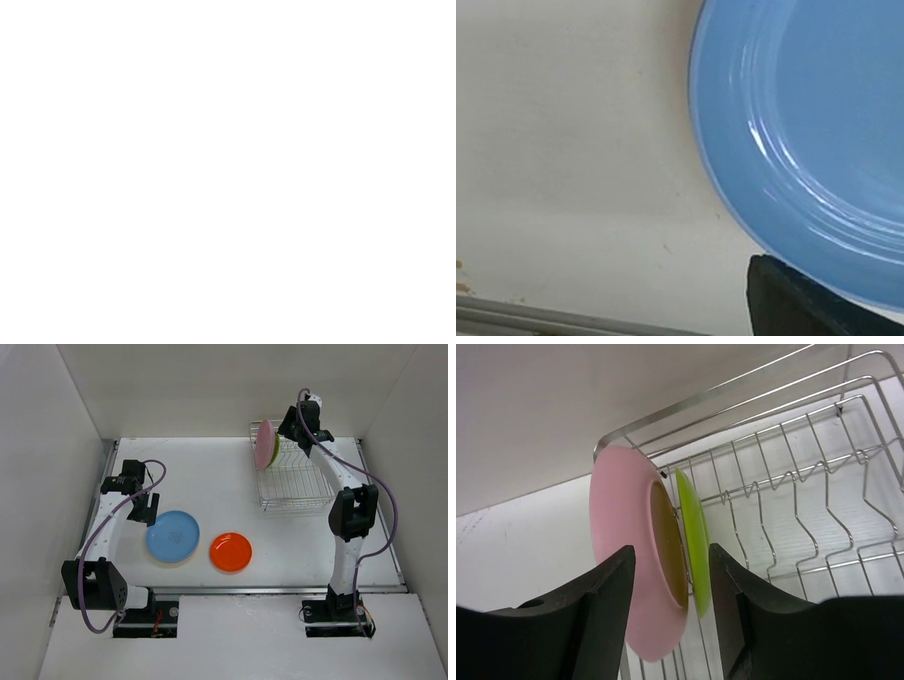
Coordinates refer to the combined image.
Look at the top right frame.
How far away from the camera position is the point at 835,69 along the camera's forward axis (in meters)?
0.243

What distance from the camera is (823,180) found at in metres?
0.266

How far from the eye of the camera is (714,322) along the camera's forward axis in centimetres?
34.0

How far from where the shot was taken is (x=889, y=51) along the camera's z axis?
0.238 meters

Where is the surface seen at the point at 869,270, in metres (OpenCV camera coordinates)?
(0.083, 0.046, 0.273)

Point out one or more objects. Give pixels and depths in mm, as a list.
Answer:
- blue plate (880,55): 239 mm

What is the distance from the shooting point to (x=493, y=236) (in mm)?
337

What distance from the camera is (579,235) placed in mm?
325

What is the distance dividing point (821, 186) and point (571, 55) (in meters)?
0.125

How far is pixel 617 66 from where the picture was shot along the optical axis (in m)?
0.272

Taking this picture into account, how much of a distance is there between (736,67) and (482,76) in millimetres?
126

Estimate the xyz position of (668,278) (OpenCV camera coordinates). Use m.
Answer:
(-0.007, 0.061, 0.329)

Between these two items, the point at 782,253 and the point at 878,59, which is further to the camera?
the point at 782,253

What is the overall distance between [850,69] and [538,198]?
169 millimetres

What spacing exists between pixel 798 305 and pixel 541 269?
0.258 meters

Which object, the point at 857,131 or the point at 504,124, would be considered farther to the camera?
the point at 504,124

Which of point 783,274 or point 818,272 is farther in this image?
point 818,272

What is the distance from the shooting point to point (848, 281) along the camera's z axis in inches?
10.65
